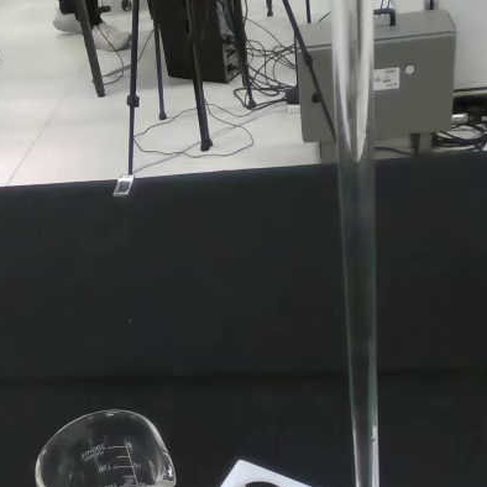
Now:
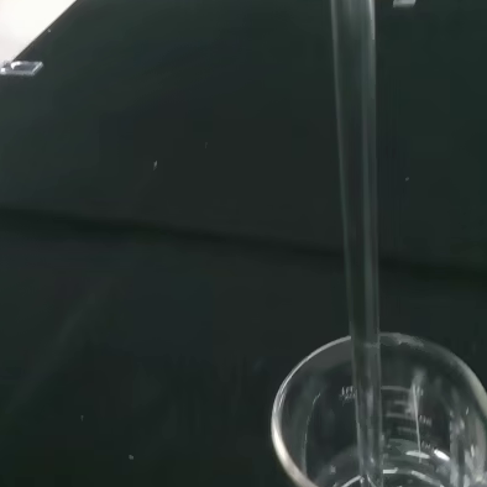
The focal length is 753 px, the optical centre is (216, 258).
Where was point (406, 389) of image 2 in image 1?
[122, 446]
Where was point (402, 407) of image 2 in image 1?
[122, 459]
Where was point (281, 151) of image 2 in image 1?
[38, 311]
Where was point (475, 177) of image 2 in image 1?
[176, 314]
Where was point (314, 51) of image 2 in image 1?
[58, 233]
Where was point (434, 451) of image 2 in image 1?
[147, 486]
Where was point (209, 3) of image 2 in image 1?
out of view
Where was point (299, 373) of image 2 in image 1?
[54, 444]
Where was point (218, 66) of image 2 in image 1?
out of view
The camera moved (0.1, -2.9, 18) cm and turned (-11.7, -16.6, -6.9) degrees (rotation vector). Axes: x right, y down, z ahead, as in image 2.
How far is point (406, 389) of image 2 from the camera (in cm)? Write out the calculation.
Match in image 1: (122, 446)
Lens distortion: small
Corrected for the turn = (122, 446) rotated by (11.7, 16.6, 6.9) degrees = (329, 289)
Parallax in y = 289 - 389 = -100 px
Pixels from centre = 289 - 258 = 31 px
Depth = (focal length · move down - pixels from centre · move ahead) / parallax = (753 · (-2.9) - 31 · 18) / (-100) = (-2183.7 - 558) / (-100) = -2741.7 / (-100) = 27.4 cm
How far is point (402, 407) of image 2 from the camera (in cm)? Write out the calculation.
Match in image 1: (122, 459)
Lens distortion: small
Corrected for the turn = (122, 459) rotated by (11.7, 16.6, 6.9) degrees = (328, 301)
Parallax in y = 301 - 407 = -106 px
Pixels from centre = 301 - 258 = 43 px
Depth = (focal length · move down - pixels from centre · move ahead) / parallax = (753 · (-2.9) - 43 · 18) / (-106) = (-2183.7 - 774) / (-106) = -2957.7 / (-106) = 27.9 cm
